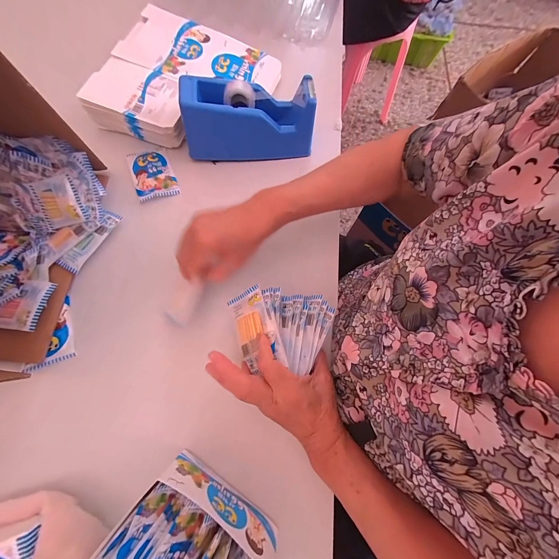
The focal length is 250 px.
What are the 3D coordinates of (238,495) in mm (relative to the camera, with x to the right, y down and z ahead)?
(-47, 245, 290)

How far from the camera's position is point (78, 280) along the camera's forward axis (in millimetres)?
358

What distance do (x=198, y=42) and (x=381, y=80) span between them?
1.466 m

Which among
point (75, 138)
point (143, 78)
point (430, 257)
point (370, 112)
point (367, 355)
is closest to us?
point (430, 257)

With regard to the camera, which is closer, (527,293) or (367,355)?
(527,293)

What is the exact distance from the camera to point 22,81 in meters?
0.273

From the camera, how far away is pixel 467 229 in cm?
21.2

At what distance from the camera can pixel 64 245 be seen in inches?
14.20

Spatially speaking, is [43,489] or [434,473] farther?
[43,489]

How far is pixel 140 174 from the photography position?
418mm

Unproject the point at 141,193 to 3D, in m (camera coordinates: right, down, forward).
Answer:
(-0.221, -0.139, 0.408)

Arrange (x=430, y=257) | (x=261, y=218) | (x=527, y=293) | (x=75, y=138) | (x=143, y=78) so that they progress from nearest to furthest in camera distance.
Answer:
(x=527, y=293) → (x=430, y=257) → (x=261, y=218) → (x=75, y=138) → (x=143, y=78)

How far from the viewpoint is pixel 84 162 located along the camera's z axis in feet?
1.218

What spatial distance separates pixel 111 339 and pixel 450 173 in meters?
0.455

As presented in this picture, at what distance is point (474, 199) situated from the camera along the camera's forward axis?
0.210m

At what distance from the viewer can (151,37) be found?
44.1 centimetres

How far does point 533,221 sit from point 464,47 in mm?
2209

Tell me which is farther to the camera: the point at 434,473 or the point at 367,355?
the point at 367,355

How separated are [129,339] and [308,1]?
0.748 metres

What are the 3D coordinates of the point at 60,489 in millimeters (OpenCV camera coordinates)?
(-241, 231, 280)

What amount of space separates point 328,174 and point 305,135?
13.6cm

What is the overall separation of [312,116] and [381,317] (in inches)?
12.34

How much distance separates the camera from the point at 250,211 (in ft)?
0.943
